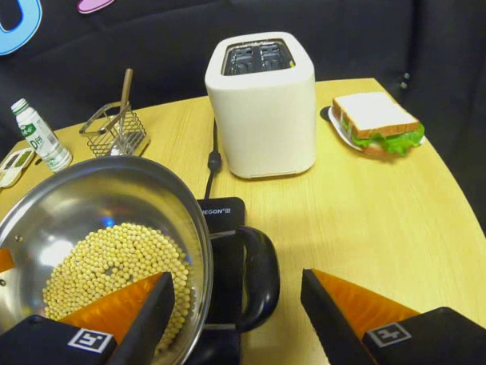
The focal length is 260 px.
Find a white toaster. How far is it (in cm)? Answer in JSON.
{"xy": [259, 76], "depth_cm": 25.6}
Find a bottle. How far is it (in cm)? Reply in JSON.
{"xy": [35, 130], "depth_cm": 42.0}
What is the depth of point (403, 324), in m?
0.062
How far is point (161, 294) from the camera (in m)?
0.115
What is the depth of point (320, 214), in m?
0.296
